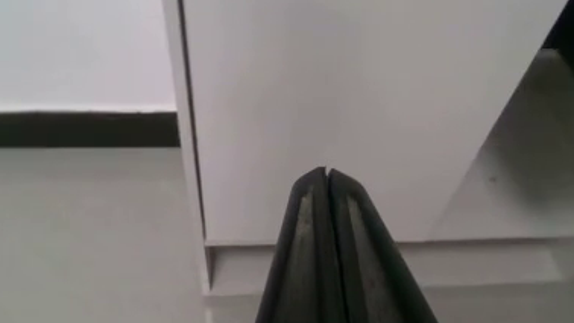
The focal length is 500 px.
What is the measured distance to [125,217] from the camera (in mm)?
614

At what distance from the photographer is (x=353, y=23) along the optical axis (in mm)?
302

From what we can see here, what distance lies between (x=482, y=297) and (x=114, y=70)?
0.526 metres

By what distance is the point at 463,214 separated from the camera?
53.2cm

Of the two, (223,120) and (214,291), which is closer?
(223,120)

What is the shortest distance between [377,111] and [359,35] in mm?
68

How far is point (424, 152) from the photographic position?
1.306 feet

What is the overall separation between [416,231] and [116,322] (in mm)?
340

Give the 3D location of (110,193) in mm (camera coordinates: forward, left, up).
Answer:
(632, 227, -41)

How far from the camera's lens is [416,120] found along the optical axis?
0.370 meters

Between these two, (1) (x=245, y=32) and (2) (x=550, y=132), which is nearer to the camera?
(1) (x=245, y=32)

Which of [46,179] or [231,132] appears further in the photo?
[46,179]

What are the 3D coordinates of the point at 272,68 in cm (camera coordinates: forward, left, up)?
(32.3, 0.9, 5.8)

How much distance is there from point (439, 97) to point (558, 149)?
1.065ft

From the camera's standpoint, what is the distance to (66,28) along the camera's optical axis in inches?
21.87

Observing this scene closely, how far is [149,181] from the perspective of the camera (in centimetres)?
65.1

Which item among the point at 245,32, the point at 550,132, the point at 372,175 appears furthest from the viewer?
the point at 550,132

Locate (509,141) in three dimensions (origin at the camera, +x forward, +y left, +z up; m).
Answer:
(0.597, -0.266, 0.023)

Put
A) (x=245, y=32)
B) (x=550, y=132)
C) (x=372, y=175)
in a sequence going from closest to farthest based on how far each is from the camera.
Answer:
(x=245, y=32) → (x=372, y=175) → (x=550, y=132)

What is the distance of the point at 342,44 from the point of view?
1.027 ft

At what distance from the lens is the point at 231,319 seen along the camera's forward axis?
1.812ft

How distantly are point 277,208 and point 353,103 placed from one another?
13.3 centimetres

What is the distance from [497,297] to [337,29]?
1.483ft
